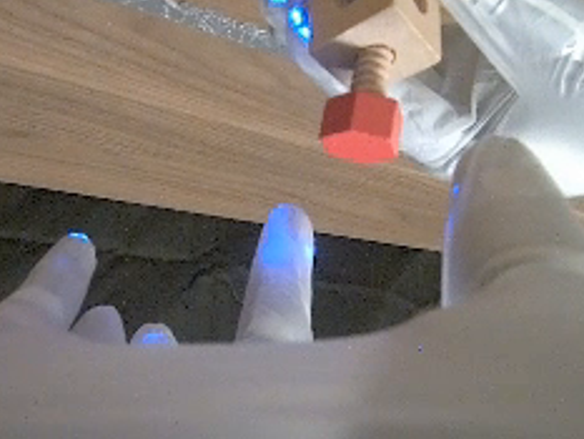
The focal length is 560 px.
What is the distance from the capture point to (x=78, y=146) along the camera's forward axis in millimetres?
474

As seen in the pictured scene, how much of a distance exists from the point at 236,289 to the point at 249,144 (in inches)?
7.93

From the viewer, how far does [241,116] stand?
0.47 meters

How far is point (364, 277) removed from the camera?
81.3cm

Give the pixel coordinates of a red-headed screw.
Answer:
(359,114)

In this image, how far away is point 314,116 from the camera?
489mm

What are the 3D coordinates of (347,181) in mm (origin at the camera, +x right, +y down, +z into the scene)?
(54, -34, 612)

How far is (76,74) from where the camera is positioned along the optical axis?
394 mm

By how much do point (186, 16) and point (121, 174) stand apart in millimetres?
205

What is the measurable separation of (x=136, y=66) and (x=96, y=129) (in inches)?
3.24

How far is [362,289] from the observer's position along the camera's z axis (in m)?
0.80

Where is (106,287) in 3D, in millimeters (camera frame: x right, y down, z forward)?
(-192, 65, 549)

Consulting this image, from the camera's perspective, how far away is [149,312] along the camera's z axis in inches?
22.58

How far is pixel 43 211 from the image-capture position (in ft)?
1.74

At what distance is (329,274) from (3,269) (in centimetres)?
42.6
